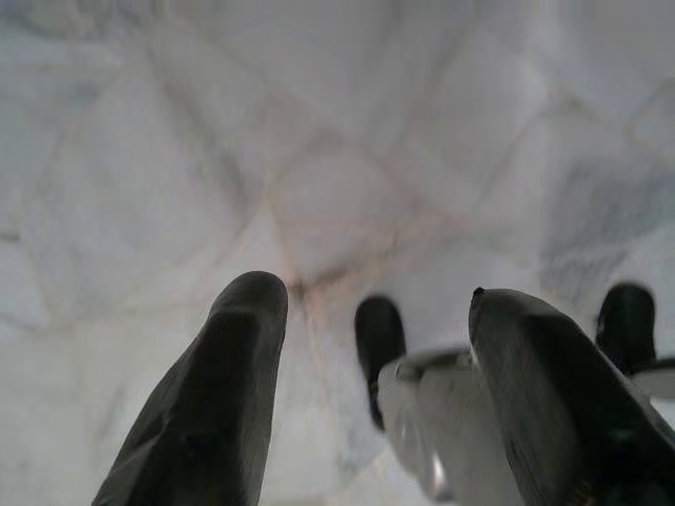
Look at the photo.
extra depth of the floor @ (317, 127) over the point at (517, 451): 567 mm.
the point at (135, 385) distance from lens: 653 mm.
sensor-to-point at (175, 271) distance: 652 mm.
